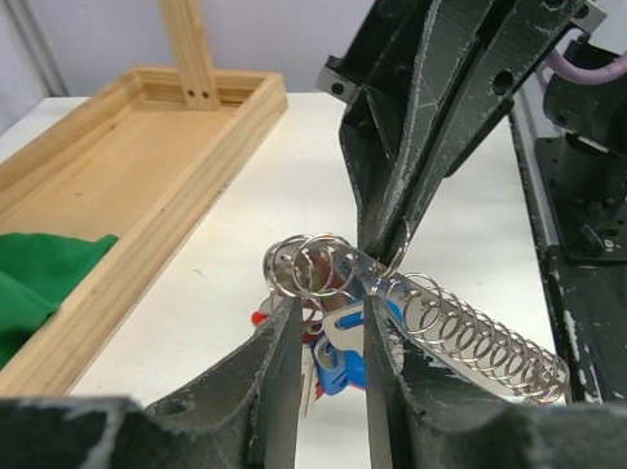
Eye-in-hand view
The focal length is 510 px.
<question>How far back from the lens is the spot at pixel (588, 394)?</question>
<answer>About 33.6 cm.</answer>
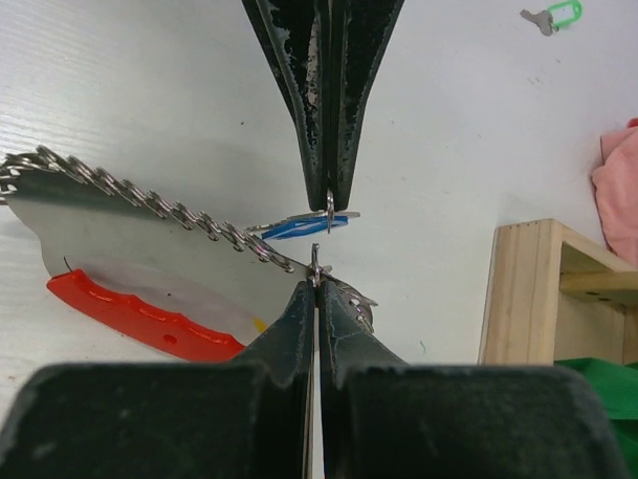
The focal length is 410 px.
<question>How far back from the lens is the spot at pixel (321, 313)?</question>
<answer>About 11.4 cm.</answer>
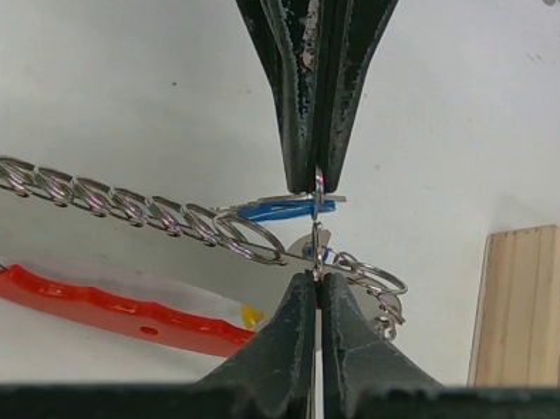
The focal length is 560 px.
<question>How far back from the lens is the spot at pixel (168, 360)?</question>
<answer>About 23.4 cm.</answer>
